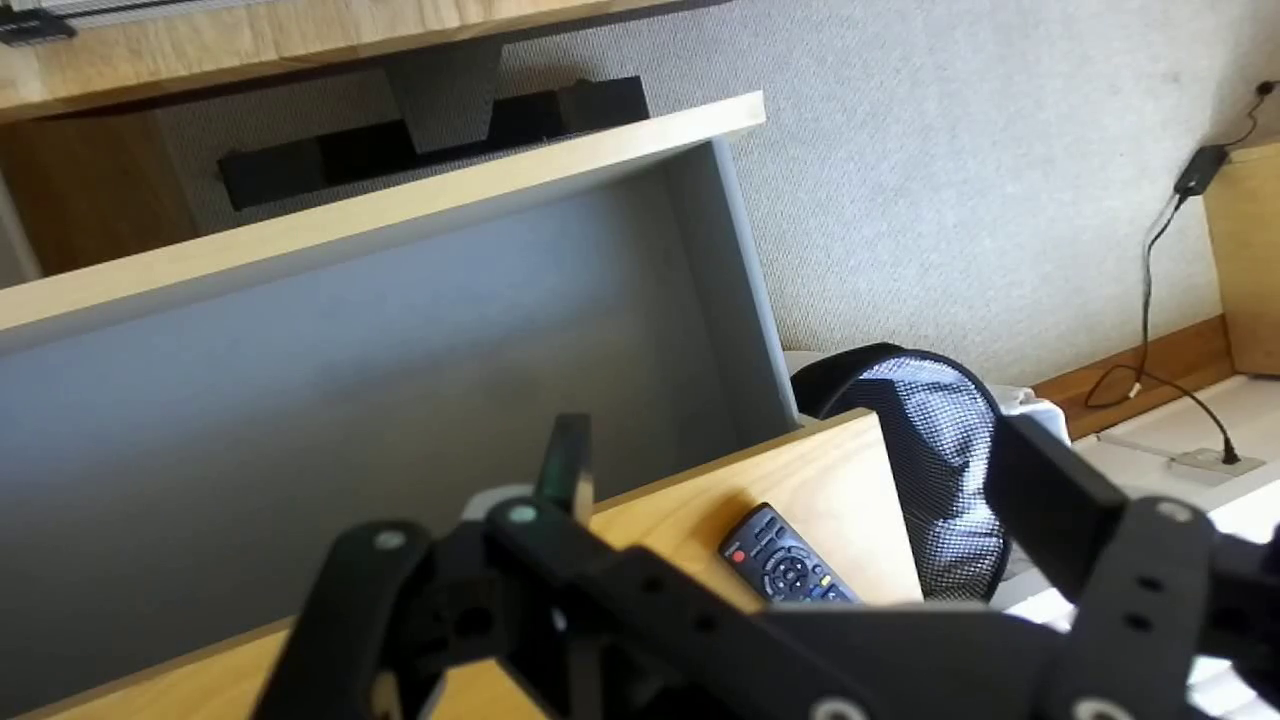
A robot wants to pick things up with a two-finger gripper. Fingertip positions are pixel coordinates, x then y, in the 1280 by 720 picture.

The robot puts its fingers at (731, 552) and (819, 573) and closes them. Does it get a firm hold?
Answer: No

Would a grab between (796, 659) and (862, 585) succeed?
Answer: No

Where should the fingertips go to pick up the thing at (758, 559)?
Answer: [[741, 598], [810, 527]]

